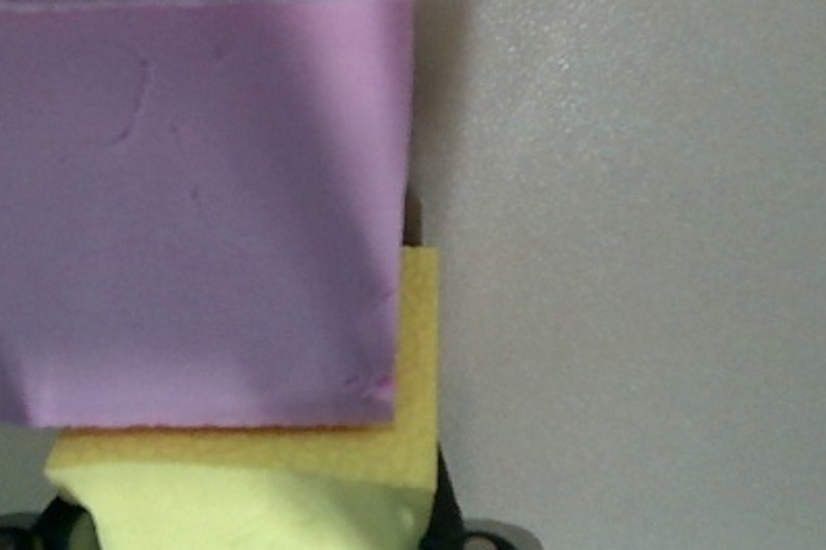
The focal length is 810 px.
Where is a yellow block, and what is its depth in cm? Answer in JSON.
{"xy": [260, 546], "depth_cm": 12.5}
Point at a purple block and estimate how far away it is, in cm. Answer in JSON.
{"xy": [154, 148], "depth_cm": 9.4}
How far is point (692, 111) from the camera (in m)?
0.15
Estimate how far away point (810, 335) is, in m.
0.18
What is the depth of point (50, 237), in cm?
10.0
